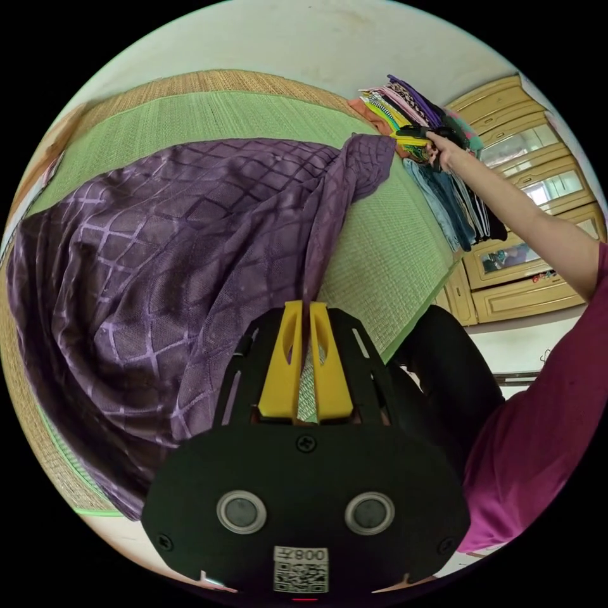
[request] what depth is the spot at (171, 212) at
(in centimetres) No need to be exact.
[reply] About 20 centimetres from the camera.
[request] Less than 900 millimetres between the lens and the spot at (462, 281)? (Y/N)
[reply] N.
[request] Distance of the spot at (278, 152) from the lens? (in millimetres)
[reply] Depth: 304 millimetres.
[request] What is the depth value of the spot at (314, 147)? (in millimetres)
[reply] Estimated at 362 millimetres.
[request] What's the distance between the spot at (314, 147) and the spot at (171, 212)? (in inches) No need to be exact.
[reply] Approximately 16 inches.
